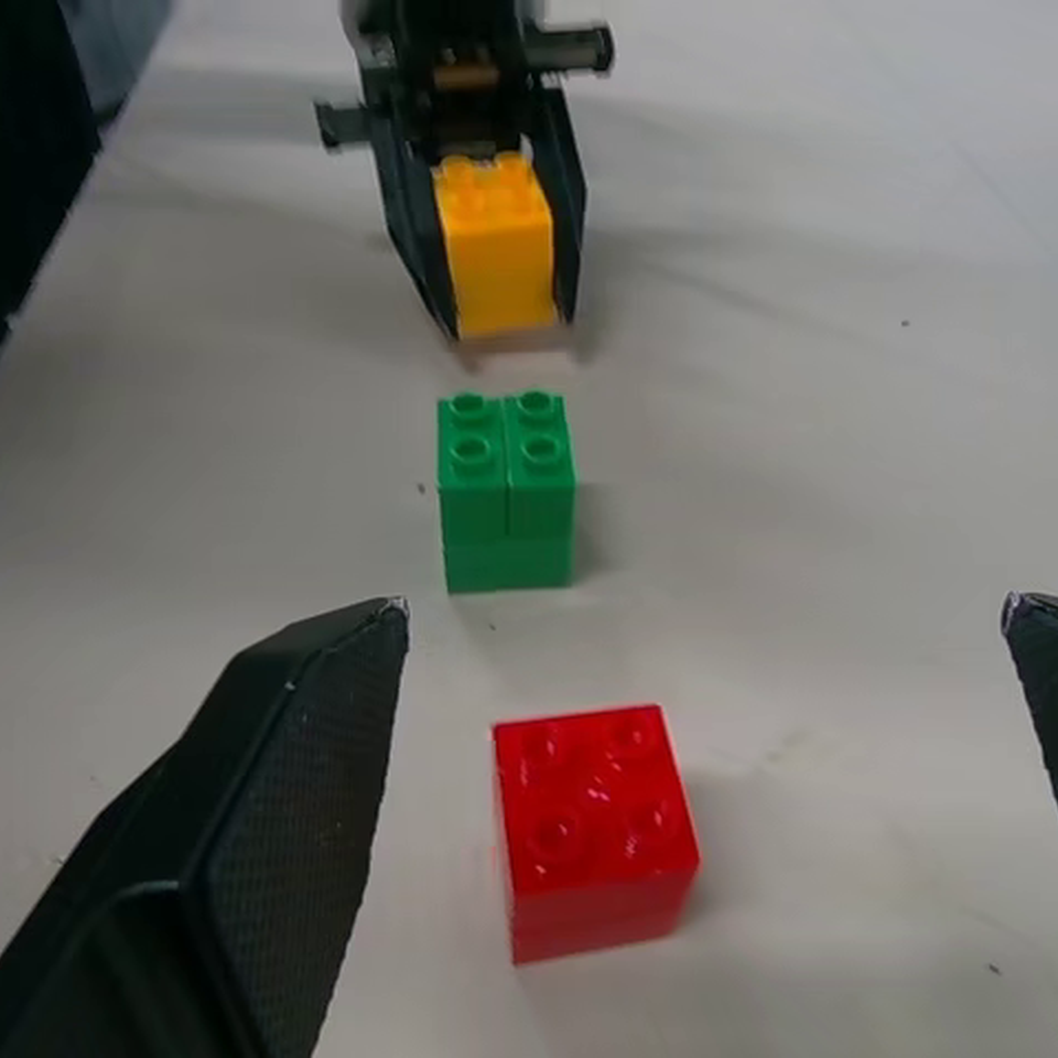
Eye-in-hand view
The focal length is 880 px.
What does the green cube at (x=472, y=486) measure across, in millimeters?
15 millimetres
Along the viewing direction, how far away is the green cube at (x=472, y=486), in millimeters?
192 millimetres
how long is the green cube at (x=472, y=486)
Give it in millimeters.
35 millimetres
